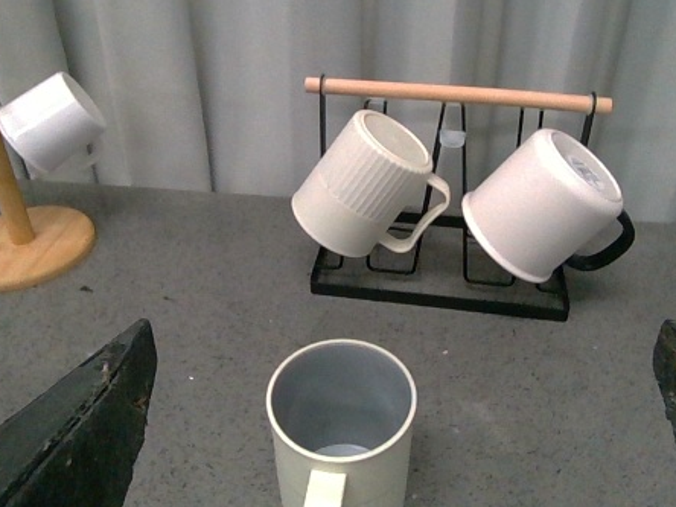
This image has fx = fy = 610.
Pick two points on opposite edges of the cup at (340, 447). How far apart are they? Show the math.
Physical span ≈ 7.1 cm
Endpoints: (274, 447), (410, 447)
Span in the image = 410 − 274 = 136 px
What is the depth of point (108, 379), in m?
0.081
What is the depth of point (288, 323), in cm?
50.9
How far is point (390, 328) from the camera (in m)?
0.505
